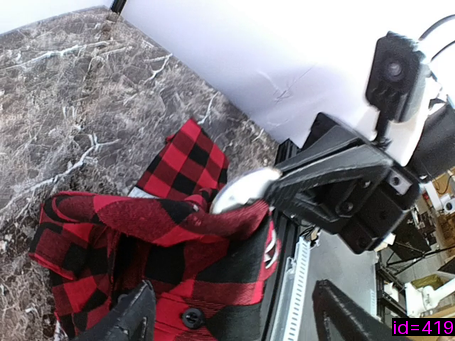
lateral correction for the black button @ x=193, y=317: Left
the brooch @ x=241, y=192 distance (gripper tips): 4.8 cm
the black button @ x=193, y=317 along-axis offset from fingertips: 1.0 cm
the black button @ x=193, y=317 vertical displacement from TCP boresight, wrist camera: Down 3.3 cm
